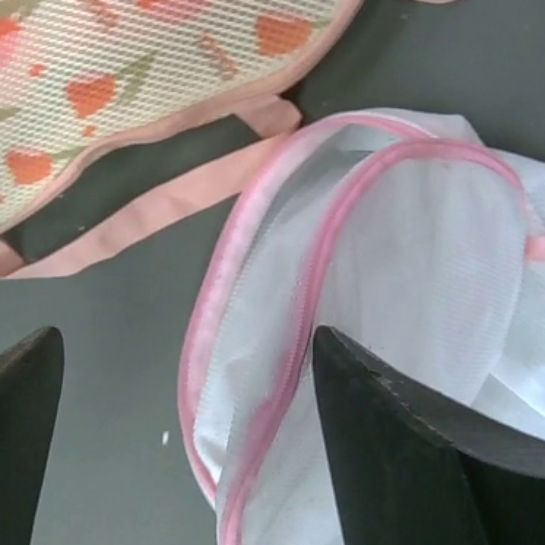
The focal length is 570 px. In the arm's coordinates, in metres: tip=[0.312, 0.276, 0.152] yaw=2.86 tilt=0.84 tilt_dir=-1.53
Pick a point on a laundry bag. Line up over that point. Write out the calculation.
Laundry bag: at (421, 271)
Where the gripper would land: (283, 280)
Gap right in the picture: about 0.060 m
Gap up in the picture: about 0.013 m
Picture right, in the arm's axes = (cos(yaw), sin(yaw)) = (cos(2.86), sin(2.86)) = (-0.961, 0.278)
Picture up, in the arm's axes = (-sin(yaw), cos(yaw)) = (-0.278, -0.961)
Move = gap right * picture right + gap up * picture up = 0.060 * (-0.961, 0.278) + 0.013 * (-0.278, -0.961) = (-0.061, 0.004) m
Target = tip + move = (0.312, 0.276) + (-0.061, 0.004) = (0.251, 0.280) m
Distance to move = sqrt((-0.061)^2 + 0.004^2) = 0.061 m
Lined up before moving (within 0.02 m)? 0.061 >= 0.02, so no
